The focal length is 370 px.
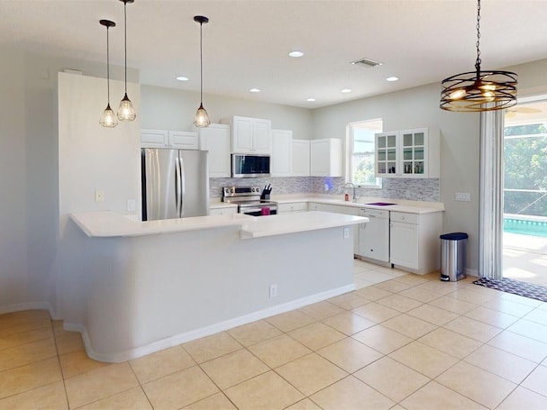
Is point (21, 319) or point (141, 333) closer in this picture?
point (141, 333)

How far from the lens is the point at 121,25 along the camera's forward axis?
3272 mm

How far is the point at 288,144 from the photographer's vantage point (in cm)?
684

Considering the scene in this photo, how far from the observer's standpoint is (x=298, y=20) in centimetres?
315

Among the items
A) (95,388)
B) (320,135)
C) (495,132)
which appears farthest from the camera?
(320,135)

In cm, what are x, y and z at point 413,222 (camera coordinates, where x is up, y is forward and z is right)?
(-24, 514, 196)

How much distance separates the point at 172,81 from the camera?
205 inches

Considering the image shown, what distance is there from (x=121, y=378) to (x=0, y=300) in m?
2.22

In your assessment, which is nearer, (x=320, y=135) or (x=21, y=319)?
(x=21, y=319)

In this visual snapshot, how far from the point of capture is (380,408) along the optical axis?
7.33ft

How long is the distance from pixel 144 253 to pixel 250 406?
1.39 m

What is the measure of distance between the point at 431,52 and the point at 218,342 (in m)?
3.70

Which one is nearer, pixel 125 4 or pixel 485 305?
pixel 125 4

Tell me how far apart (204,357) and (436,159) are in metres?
4.25

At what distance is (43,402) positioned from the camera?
2.31 m

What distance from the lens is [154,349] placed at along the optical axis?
2.96 metres

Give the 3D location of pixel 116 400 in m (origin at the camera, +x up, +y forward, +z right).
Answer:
(-1.24, 2.32, -1.00)

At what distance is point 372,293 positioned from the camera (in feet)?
14.4

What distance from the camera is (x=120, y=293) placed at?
2812mm

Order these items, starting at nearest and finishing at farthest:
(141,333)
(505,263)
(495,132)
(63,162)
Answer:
(141,333) < (63,162) < (495,132) < (505,263)

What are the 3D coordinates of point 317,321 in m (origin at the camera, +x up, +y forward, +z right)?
(-1.13, 3.56, 0.43)

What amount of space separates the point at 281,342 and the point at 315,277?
109cm

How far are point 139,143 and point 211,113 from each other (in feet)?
7.53
